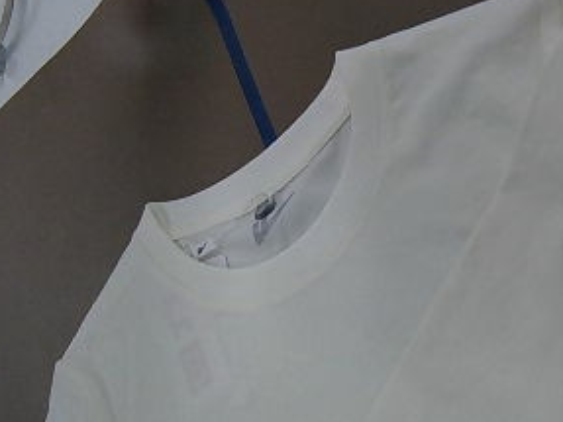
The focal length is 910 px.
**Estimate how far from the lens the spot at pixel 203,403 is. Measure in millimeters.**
557 mm.

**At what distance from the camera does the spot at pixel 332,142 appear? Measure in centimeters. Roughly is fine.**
53 cm.

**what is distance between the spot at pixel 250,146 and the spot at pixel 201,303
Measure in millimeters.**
102 mm.

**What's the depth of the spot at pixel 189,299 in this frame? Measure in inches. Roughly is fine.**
23 in.

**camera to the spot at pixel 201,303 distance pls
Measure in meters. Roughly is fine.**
0.57 m.

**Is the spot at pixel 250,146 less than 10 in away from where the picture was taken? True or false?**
False.

